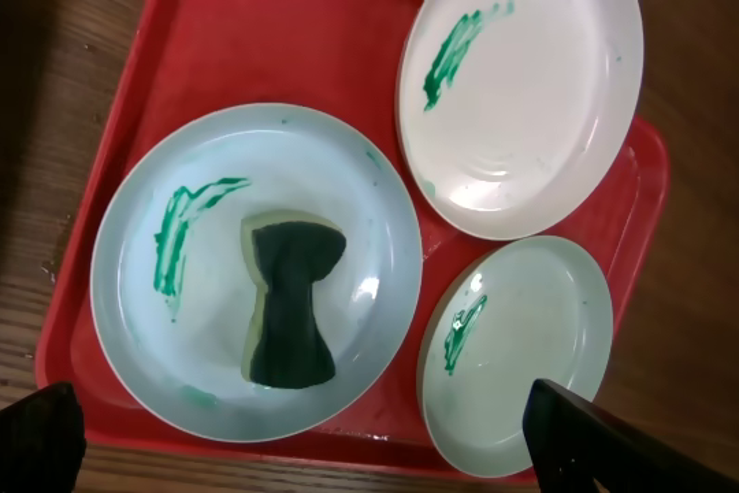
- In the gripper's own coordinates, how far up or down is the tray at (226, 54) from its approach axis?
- 6.1 cm up.
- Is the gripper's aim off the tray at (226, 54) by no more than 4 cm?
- Nope.
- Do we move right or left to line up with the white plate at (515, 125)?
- Right.
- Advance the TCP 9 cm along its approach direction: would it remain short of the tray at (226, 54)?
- Yep.
